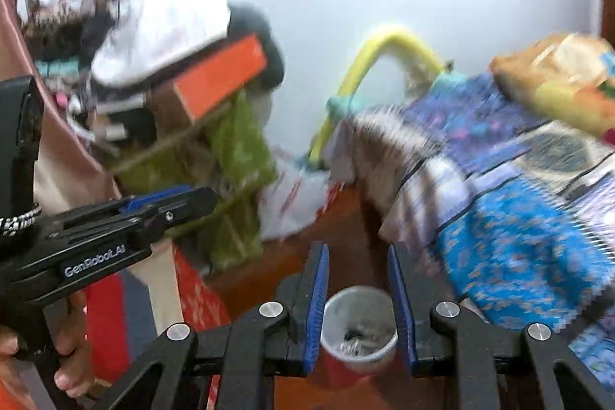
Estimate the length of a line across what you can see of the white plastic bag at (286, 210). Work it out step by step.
Actual span ≈ 29.2 cm
Opposite edges: (273, 239), (307, 169)
Span in the image = sqrt((307 - 273)^2 + (239 - 169)^2) = 78 px
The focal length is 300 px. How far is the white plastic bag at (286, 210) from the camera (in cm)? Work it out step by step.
Distance from the camera = focal length * actual span / span in the image = 300 * 29.2 / 78 = 112.3 cm
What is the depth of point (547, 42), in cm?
78.6
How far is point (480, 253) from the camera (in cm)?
43.3
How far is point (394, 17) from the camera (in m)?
1.234
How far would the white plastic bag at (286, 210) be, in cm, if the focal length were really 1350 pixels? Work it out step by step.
Distance from the camera = focal length * actual span / span in the image = 1350 * 29.2 / 78 = 505.4 cm
